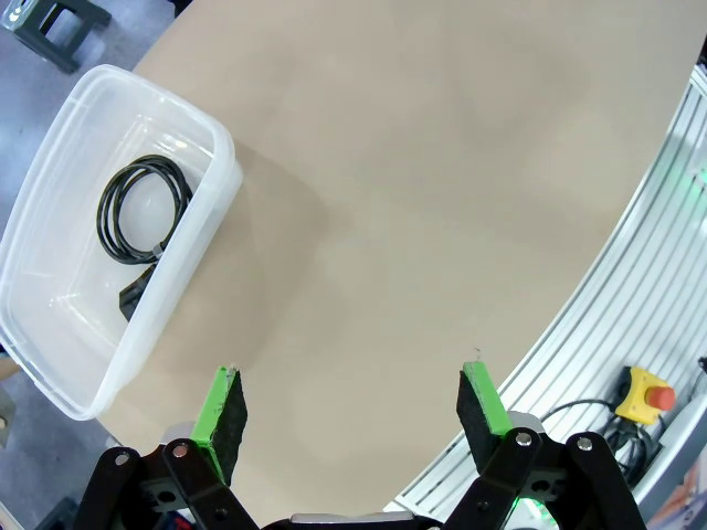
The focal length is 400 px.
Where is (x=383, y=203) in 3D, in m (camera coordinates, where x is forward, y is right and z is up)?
(0.415, 0.033, 0.072)

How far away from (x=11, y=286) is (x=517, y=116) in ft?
2.056

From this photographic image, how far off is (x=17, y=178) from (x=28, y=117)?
304 mm

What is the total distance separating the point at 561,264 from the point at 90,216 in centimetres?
56.2

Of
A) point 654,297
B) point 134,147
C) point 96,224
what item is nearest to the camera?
point 96,224

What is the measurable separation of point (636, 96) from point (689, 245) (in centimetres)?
32.8

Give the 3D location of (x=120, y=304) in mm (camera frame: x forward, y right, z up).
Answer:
(382, -250, -35)

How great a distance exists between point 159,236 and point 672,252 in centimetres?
78.3

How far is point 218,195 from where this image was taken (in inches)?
13.55

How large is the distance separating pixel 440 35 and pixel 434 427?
451mm

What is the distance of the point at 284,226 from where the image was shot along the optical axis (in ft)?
1.384

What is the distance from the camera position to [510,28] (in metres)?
0.399

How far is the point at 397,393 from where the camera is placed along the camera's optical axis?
0.421 meters

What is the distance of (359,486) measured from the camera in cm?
42.6

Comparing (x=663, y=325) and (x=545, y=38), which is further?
(x=663, y=325)

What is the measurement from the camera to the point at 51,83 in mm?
1354

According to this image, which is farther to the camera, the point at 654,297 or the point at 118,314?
the point at 654,297

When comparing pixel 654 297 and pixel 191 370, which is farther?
pixel 654 297

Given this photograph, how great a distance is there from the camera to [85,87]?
31.5 cm

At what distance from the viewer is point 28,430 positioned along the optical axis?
54.47 inches

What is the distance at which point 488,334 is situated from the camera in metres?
0.413

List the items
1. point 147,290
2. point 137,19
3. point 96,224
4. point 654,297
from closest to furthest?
point 147,290, point 96,224, point 654,297, point 137,19

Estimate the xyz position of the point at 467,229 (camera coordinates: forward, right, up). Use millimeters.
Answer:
(411, 123, 46)
